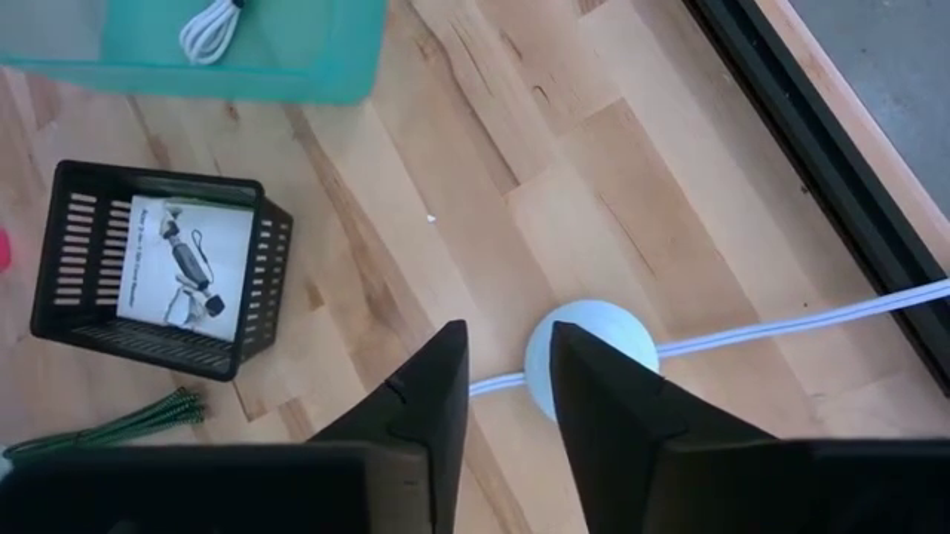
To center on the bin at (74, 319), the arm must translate left.
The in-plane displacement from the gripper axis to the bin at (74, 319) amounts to 10.6 in to the left and 3.4 in down.
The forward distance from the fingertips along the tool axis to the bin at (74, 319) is 7.2 in.
